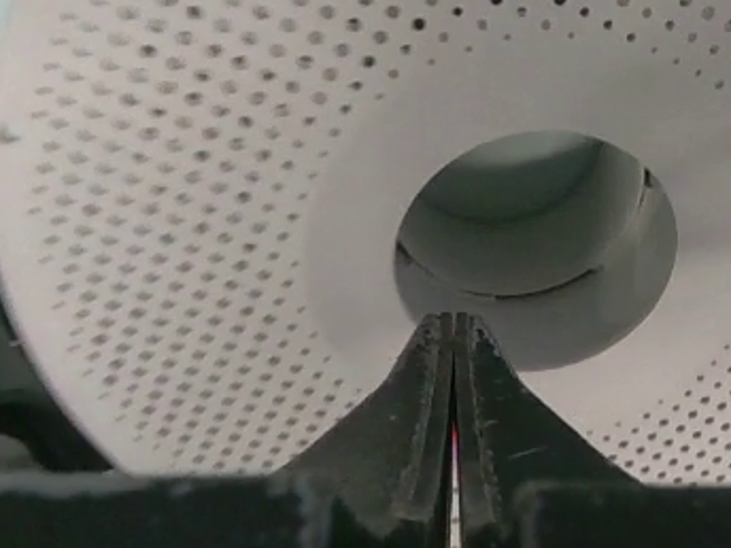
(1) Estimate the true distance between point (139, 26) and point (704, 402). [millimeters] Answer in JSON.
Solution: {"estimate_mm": 133}
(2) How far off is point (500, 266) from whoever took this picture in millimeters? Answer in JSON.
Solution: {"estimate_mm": 207}
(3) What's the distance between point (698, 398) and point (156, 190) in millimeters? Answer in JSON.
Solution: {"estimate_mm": 117}
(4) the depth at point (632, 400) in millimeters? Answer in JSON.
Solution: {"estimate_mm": 173}
